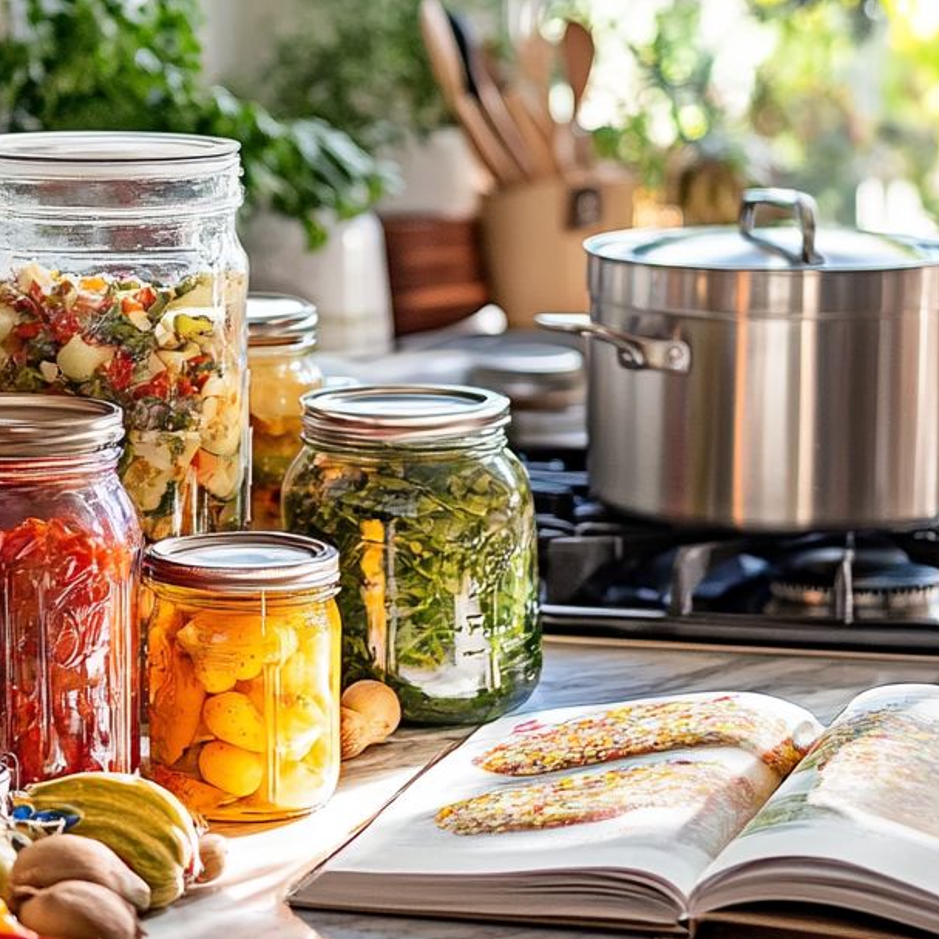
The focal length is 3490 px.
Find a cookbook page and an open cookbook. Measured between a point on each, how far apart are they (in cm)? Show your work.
Cookbook page: at (586, 796), depth: about 158.7 cm
Open cookbook: at (785, 822), depth: about 151.8 cm
Offset across the image: about 8.4 cm
Depth offset = 158.7 - 151.8 = 6.9 cm
Distance = sqrt(offset across the image^2 + depth offset^2) = sqrt(8.4^2 + 6.9^2) = 10.9 cm
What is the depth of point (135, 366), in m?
1.692
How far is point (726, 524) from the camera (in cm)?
194.7
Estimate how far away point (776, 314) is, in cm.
191.2
